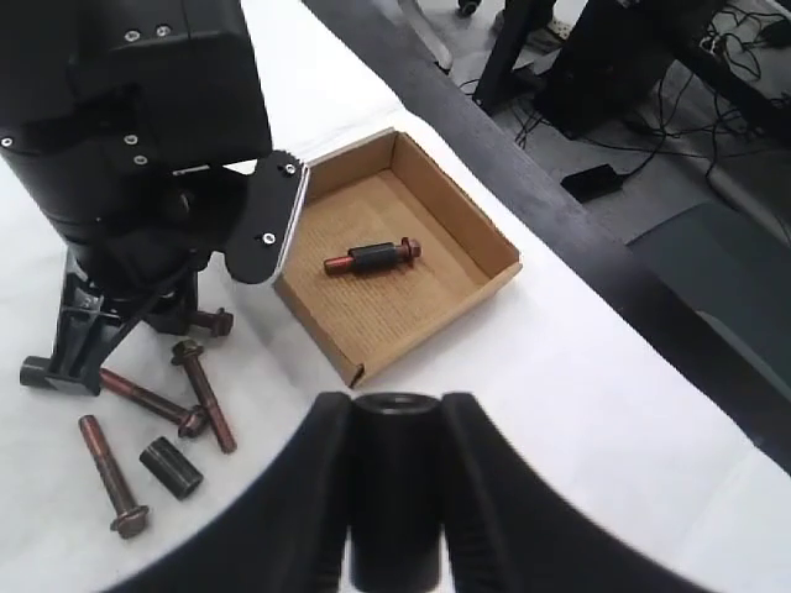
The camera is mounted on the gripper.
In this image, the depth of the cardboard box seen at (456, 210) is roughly 47.6 centimetres.
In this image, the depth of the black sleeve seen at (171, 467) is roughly 34.3 centimetres.
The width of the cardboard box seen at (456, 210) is 16.2 centimetres.
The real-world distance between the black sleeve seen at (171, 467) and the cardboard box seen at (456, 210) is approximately 27.0 centimetres.
